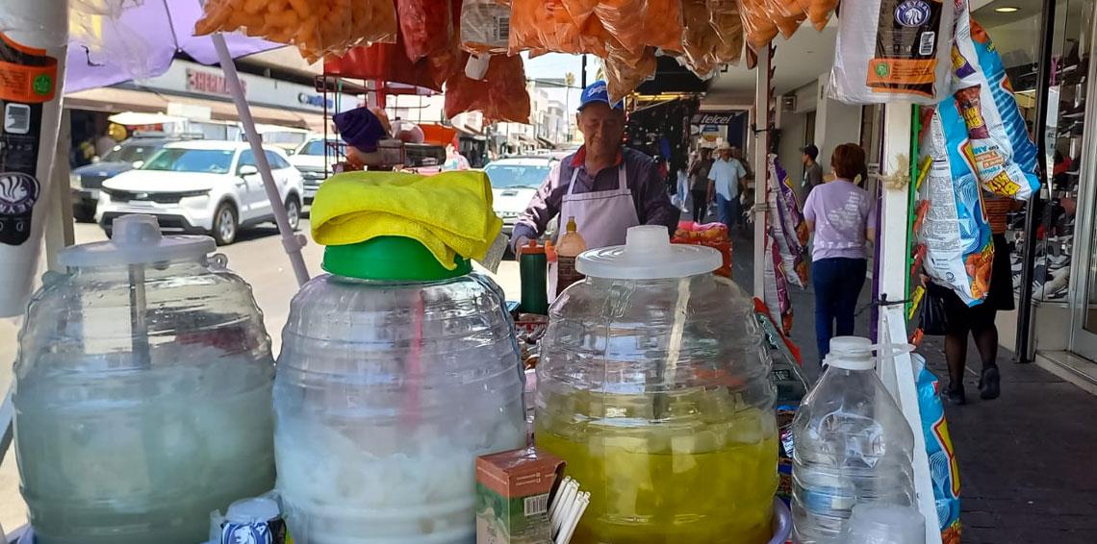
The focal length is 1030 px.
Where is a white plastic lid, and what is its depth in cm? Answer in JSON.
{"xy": [136, 246], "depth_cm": 124.5}
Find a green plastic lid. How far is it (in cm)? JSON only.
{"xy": [391, 261], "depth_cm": 118.4}
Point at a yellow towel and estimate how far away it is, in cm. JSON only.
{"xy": [408, 210], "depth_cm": 116.3}
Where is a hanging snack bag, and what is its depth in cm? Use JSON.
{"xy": [954, 210], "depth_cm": 155.0}
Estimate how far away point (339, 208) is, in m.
1.163
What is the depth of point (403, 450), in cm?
115.8
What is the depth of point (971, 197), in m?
1.546
